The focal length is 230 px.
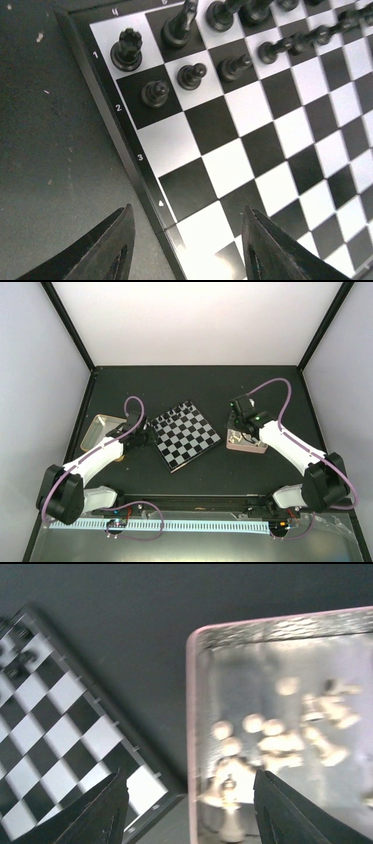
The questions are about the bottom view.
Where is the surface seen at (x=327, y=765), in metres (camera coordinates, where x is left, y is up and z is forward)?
(-0.118, -0.050, 0.187)

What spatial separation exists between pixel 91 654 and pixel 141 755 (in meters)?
0.13

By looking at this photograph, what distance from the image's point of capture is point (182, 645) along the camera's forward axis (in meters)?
0.23

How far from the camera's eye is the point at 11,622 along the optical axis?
26.6cm

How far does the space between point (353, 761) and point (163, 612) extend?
220 millimetres

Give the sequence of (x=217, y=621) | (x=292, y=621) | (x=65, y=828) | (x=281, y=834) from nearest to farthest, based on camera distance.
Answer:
(x=65, y=828) < (x=281, y=834) < (x=292, y=621) < (x=217, y=621)

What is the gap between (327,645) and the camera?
0.644 ft

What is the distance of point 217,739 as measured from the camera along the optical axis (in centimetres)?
20.9

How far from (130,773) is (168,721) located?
0.196ft

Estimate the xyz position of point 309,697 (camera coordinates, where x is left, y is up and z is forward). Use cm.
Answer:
(-10.8, 0.6, 19.5)

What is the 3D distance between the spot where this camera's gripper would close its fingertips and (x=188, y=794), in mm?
122

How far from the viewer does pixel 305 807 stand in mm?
62

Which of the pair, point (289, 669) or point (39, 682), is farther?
point (39, 682)

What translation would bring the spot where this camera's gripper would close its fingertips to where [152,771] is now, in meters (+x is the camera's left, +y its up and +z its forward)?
(0.032, -0.027, 0.111)

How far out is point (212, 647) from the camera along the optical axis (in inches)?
8.63

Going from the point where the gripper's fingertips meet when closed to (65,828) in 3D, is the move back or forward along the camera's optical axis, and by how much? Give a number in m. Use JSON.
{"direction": "back", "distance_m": 0.042}

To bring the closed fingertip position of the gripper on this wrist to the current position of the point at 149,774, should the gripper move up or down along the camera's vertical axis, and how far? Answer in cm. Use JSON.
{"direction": "down", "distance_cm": 3.0}

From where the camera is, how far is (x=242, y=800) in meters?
0.20

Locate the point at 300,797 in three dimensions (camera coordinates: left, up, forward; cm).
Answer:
(-3.5, -2.8, 6.8)

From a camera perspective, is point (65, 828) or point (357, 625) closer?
point (65, 828)

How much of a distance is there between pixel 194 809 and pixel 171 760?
60 millimetres

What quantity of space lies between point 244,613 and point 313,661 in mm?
77

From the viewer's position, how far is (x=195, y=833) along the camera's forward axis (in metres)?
0.16

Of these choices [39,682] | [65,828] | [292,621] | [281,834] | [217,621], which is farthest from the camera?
[39,682]

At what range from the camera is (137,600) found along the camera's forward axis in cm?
24.7

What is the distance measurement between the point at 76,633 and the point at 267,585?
0.690 ft

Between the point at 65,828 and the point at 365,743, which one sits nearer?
the point at 65,828
